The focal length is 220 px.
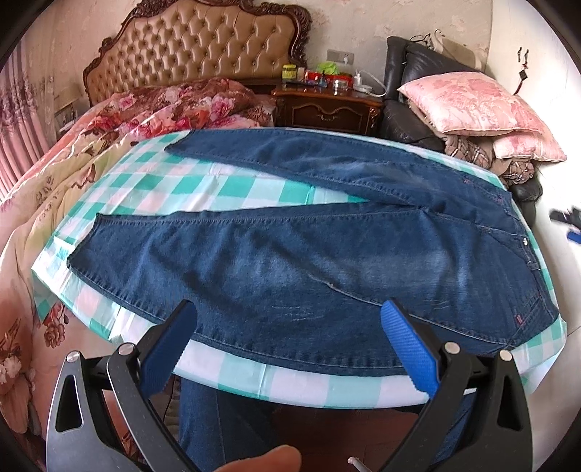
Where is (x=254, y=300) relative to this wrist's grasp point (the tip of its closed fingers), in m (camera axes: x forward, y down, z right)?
(0.118, 0.035, -0.039)

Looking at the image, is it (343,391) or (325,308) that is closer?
(343,391)

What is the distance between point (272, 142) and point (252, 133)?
0.102 meters

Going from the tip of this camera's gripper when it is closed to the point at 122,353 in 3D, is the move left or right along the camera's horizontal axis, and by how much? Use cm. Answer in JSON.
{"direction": "left", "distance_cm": 6.2}

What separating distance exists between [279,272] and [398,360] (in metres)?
0.175

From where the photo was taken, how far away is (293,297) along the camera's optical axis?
0.250m

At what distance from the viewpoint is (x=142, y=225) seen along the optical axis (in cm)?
33.5

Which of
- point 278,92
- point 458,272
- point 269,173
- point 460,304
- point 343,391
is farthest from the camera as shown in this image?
point 278,92

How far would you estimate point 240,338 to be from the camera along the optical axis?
0.714ft

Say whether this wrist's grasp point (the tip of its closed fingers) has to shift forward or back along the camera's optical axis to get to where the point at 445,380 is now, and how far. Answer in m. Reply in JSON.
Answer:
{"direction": "back", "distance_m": 0.083}

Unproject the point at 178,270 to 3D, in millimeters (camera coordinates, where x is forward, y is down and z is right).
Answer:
(274, 43, -149)

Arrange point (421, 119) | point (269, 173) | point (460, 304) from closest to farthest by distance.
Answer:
1. point (460, 304)
2. point (269, 173)
3. point (421, 119)

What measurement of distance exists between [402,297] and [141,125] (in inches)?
39.22

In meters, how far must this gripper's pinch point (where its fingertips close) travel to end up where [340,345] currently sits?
0.123

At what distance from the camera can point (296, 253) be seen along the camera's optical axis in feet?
0.949

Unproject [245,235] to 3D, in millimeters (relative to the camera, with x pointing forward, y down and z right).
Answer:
(312, -6, -62)

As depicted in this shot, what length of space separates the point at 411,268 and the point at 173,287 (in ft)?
1.040

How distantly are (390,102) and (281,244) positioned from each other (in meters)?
1.127

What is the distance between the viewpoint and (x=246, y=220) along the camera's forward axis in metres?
0.332

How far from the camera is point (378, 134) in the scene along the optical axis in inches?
41.33

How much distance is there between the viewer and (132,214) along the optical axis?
363mm

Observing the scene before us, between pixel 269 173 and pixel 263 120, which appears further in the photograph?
pixel 263 120

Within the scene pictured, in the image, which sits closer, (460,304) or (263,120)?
(460,304)

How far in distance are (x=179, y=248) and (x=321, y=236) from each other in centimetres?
20.7

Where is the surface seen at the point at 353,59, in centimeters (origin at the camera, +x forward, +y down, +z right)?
(106.6, -117.0, 41.8)

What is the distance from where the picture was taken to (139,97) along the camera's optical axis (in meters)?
1.080

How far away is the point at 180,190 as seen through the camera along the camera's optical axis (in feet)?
1.326
